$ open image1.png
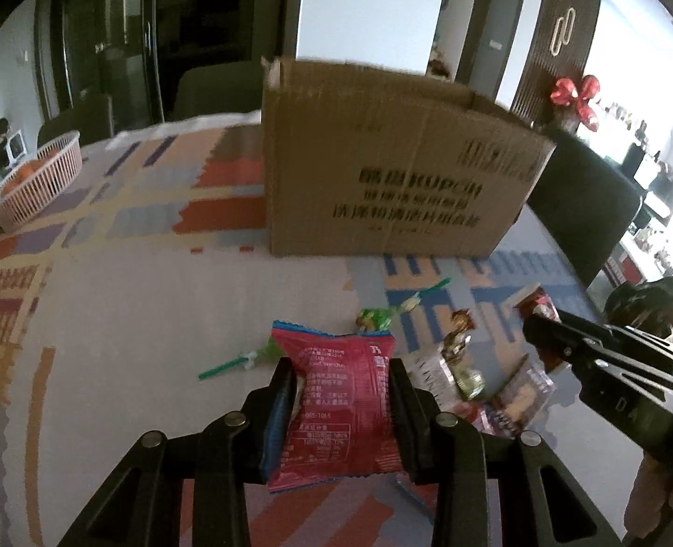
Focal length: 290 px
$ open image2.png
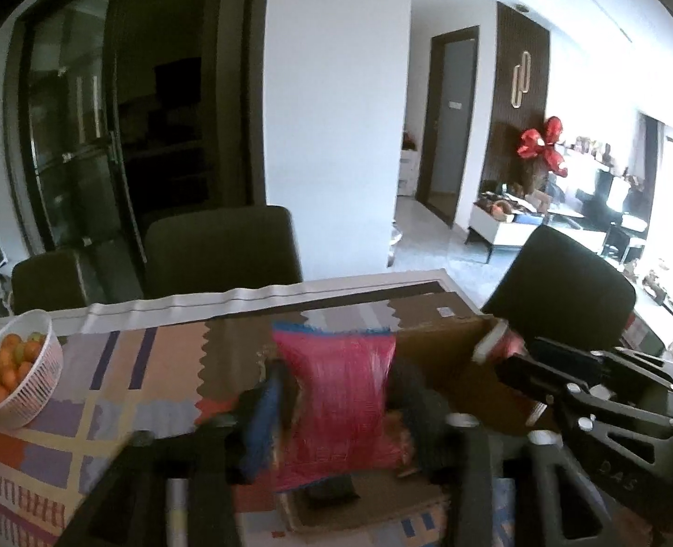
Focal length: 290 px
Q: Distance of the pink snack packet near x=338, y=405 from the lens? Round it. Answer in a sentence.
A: The pink snack packet near x=338, y=405 is at a depth of 9 cm.
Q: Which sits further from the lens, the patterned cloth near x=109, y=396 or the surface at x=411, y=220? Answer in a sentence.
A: Of the surface at x=411, y=220 and the patterned cloth near x=109, y=396, the camera is farther from the surface at x=411, y=220.
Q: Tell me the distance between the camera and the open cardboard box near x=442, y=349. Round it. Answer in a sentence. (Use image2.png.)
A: The depth of the open cardboard box near x=442, y=349 is 27 cm.
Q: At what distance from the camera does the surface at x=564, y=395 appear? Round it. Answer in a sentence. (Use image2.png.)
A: In camera coordinates, the surface at x=564, y=395 has a depth of 9 cm.
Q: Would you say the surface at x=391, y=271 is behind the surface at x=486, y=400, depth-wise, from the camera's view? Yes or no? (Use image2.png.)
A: yes
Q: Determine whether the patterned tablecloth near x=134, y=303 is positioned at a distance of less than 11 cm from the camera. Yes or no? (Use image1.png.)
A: no
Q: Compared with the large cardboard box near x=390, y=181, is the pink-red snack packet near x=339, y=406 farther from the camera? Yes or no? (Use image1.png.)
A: no
